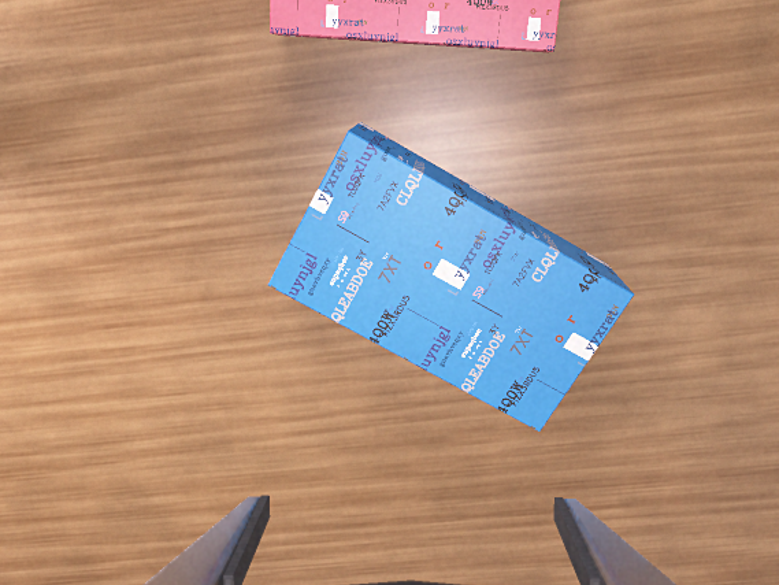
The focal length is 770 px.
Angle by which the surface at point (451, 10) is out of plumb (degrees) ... 90
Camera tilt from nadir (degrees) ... 16
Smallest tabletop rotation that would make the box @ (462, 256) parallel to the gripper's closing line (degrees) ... 29
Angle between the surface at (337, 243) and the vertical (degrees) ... 90
